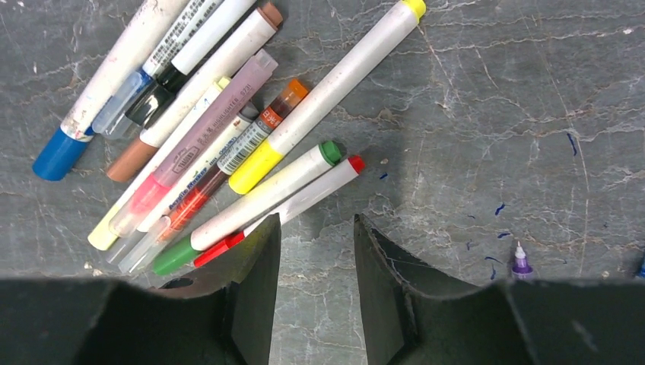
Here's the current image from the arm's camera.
the blue cap seen at (x=63, y=150) left or right of hand:
left
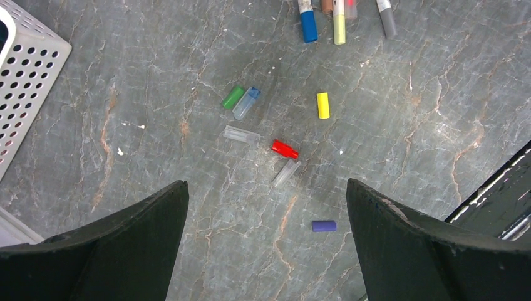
the blue cap seen at (x=307, y=15) left or right of hand:
right
